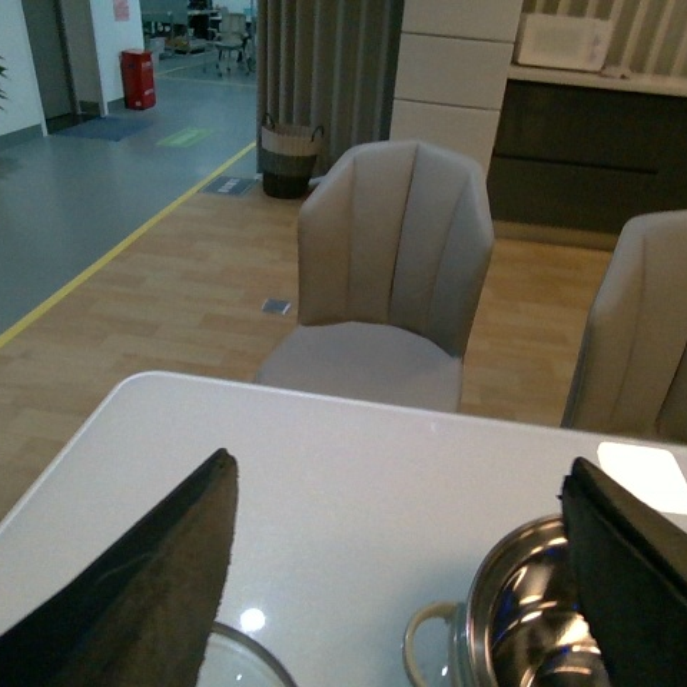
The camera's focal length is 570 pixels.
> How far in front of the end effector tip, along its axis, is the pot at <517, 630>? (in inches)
Estimated 7.1 inches.
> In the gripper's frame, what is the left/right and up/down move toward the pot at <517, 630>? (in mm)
Go 116 millimeters right and 314 millimeters down.
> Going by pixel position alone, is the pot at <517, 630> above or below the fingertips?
The pot at <517, 630> appears below the fingertips in the picture.
